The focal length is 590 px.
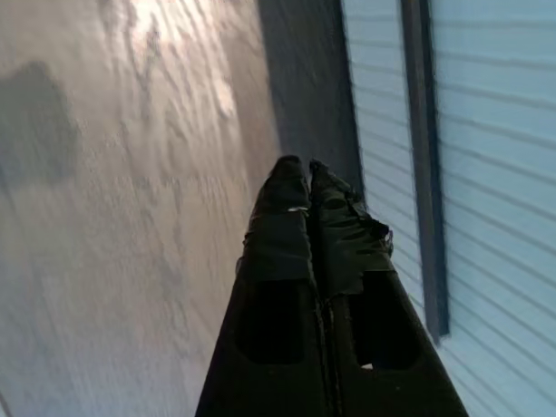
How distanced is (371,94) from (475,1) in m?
0.169

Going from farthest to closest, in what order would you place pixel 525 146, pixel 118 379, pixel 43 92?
1. pixel 118 379
2. pixel 43 92
3. pixel 525 146

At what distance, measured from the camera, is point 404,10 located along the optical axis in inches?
16.28

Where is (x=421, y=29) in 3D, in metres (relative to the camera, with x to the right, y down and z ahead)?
(0.097, -0.122, 0.404)

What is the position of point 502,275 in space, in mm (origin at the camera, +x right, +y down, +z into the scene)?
(151, 45, 402)

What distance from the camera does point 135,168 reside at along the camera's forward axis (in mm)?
636

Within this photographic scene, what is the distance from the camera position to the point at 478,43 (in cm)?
36.5

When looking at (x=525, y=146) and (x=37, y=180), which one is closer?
(x=525, y=146)

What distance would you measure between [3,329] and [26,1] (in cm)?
35.3

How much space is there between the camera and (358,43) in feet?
1.723

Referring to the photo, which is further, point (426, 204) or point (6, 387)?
point (6, 387)

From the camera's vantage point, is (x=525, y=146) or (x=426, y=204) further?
(x=426, y=204)

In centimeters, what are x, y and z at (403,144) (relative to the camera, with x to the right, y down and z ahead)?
(9.9, -5.1, 47.2)

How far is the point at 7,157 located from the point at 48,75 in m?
0.094

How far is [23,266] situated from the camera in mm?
629

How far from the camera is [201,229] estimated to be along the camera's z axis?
681 millimetres

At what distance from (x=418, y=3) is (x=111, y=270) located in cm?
44.1

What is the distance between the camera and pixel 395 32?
0.443m

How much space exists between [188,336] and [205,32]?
0.360 m

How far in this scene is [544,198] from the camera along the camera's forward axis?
1.134ft

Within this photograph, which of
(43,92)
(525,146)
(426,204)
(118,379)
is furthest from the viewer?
(118,379)

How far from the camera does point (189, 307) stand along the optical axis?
70.6 cm

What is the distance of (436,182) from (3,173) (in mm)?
431
